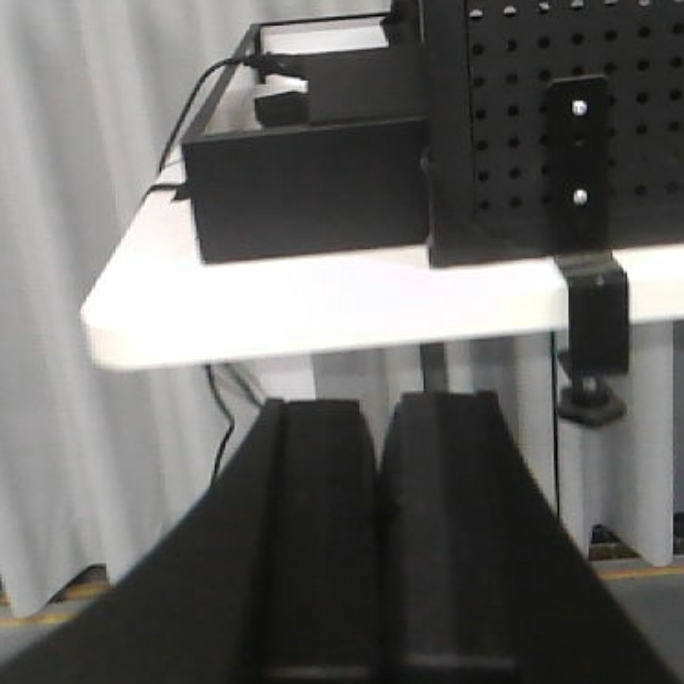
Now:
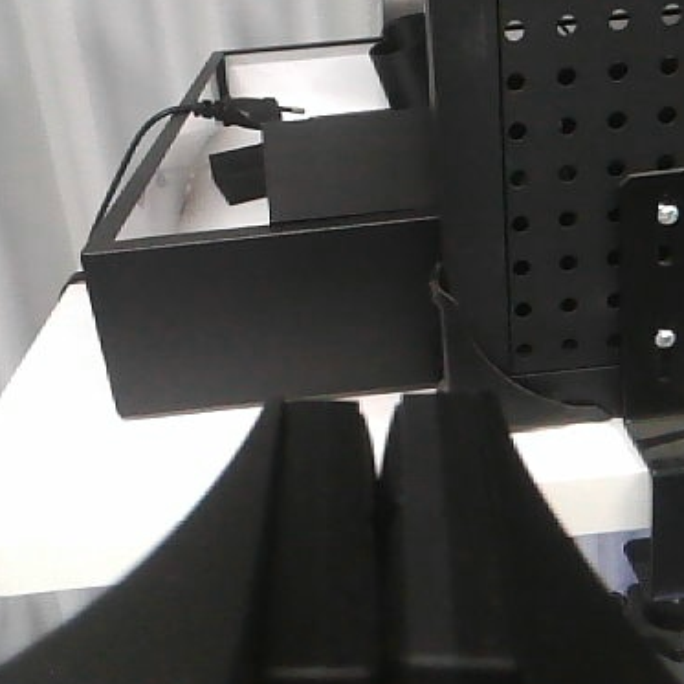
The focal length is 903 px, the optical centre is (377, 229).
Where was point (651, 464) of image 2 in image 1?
[568, 280]
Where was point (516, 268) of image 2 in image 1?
[478, 146]
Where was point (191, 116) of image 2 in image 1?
[241, 66]
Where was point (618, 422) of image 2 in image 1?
[549, 258]
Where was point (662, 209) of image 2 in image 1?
[576, 104]
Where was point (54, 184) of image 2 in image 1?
[102, 149]
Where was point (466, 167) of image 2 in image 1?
[444, 75]
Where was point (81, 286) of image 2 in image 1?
[158, 194]
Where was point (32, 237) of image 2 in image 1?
[83, 195]
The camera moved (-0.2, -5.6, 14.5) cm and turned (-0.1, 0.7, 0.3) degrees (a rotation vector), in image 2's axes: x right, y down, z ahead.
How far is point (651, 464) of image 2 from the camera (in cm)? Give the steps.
In image 1: (568, 280)
Lens distortion: small
Corrected for the turn = (568, 280) rotated by (0.1, -0.7, -0.3) degrees = (557, 277)
Disparity in y = 277 - 464 = -187 px
Pixels from centre = 277 - 229 = 48 px
Depth = (focal length · move down - pixels from centre · move ahead) / disparity = (903 · (-5.6) - 48 · 14.5) / (-187) = (-5056.8 - 696) / (-187) = -5752.8 / (-187) = 30.8 cm
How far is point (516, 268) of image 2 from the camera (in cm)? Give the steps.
In image 1: (478, 146)
Lens distortion: small
Corrected for the turn = (478, 146) rotated by (0.1, -0.7, -0.3) degrees = (466, 144)
Disparity in y = 144 - 268 = -124 px
Pixels from centre = 144 - 229 = -85 px
Depth = (focal length · move down - pixels from centre · move ahead) / disparity = (903 · (-5.6) - (-85) · 14.5) / (-124) = (-5056.8 - (-1232.5)) / (-124) = -3824.3 / (-124) = 30.8 cm
